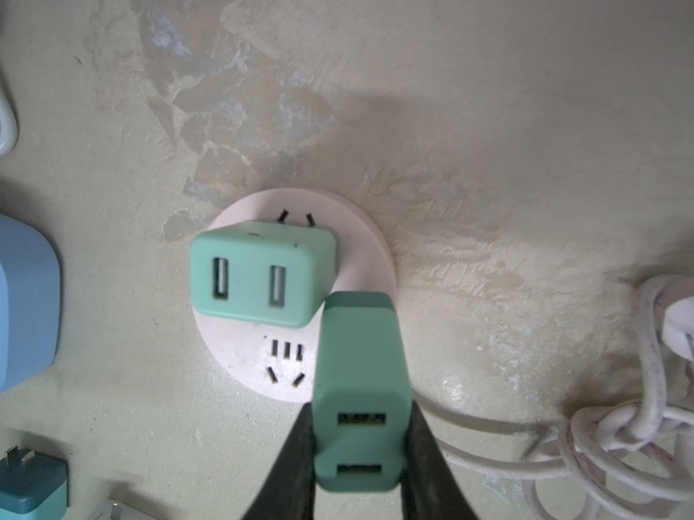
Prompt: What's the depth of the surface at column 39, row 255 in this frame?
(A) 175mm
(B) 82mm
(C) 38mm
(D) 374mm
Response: A

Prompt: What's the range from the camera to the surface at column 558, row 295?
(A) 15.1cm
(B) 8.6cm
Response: A

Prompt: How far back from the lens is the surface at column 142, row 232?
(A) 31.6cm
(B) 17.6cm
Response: B

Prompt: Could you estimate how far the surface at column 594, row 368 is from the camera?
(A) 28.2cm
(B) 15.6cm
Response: B

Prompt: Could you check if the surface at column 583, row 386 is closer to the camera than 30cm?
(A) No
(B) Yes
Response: B

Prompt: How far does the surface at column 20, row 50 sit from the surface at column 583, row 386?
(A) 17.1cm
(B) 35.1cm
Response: B

